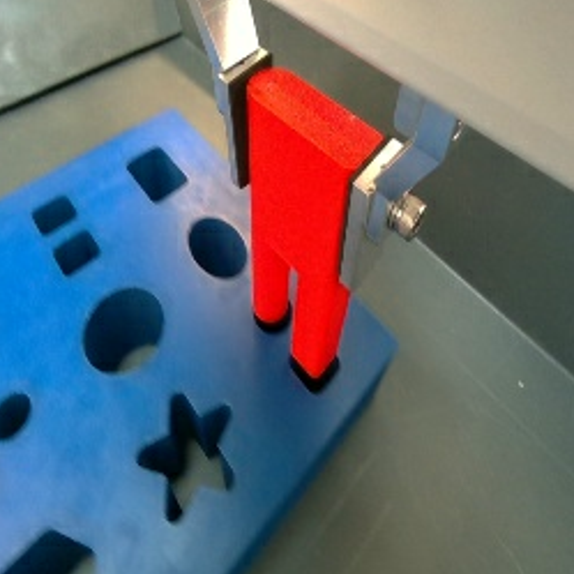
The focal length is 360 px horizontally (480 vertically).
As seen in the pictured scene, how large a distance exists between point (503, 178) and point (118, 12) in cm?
42.6

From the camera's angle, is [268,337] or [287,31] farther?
[287,31]

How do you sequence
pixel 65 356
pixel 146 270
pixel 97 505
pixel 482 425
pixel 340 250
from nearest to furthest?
pixel 340 250
pixel 97 505
pixel 65 356
pixel 146 270
pixel 482 425

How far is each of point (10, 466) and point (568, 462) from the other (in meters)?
0.316

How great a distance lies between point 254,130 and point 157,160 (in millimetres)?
176

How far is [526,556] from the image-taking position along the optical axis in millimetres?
205

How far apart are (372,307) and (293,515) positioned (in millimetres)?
129

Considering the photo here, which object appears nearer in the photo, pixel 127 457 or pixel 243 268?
pixel 127 457

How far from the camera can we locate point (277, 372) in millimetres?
192

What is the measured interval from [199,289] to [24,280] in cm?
10.2

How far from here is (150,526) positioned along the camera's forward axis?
6.02 inches

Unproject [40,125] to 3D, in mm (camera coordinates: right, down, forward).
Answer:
(-246, -121, 352)

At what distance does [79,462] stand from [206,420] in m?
0.059

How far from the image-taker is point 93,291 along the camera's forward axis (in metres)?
0.206

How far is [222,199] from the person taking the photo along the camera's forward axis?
0.823 feet

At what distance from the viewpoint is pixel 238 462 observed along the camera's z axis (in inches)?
6.64

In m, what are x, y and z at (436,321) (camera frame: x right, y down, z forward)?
(0.115, 0.020, 0.277)

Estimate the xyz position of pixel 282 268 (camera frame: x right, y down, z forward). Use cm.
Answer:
(-0.2, -0.7, 17.2)

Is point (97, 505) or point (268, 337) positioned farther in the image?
point (268, 337)

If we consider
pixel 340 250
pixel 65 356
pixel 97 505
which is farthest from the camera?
pixel 65 356

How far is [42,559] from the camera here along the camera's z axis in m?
0.157

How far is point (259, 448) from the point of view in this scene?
0.567 feet

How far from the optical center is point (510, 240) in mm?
264
